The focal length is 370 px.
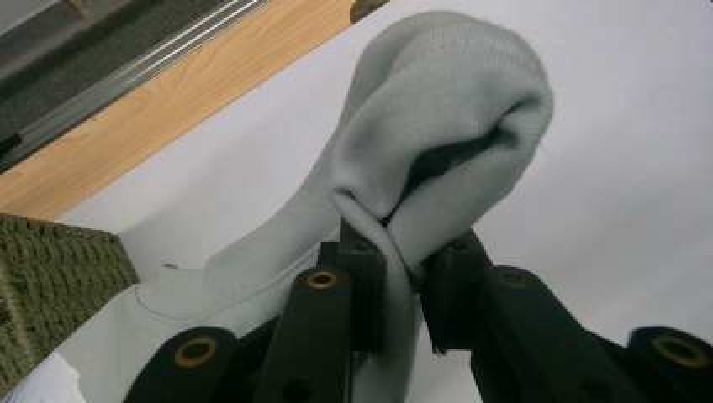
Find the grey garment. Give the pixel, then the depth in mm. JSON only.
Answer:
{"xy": [438, 126], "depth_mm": 73}

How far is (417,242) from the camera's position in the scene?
0.086 meters

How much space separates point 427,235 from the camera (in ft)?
0.276

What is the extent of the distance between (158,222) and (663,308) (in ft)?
1.450

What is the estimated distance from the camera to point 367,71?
0.091 m

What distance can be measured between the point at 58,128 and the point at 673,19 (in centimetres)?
143.1

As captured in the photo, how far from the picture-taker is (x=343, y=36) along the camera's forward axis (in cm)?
36.6

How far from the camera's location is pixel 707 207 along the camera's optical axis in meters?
0.298

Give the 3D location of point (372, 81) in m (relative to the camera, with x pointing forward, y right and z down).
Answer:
(0.091, 0.004, -0.030)

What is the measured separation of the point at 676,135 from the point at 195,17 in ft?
4.034

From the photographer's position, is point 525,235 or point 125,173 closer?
point 525,235

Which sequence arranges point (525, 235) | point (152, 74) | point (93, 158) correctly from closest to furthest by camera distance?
point (525, 235)
point (93, 158)
point (152, 74)

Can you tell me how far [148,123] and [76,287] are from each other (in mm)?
195

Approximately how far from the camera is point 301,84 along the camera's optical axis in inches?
14.20

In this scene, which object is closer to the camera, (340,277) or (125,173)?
(340,277)

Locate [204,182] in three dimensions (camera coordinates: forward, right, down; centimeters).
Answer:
(35.2, -14.7, -1.9)

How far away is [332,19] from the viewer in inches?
15.57

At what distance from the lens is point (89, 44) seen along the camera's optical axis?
1146 millimetres
